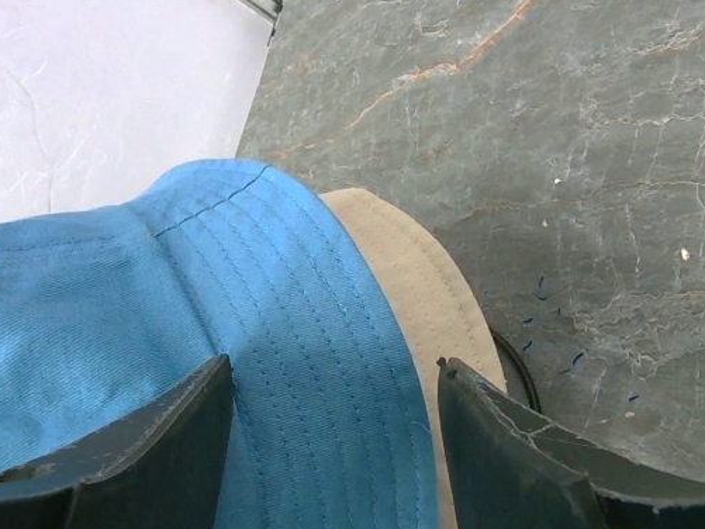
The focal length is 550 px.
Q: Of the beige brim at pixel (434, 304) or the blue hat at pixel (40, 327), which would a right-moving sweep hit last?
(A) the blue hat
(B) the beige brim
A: (B) the beige brim
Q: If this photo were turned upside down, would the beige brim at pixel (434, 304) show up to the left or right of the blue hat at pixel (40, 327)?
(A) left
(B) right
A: (A) left
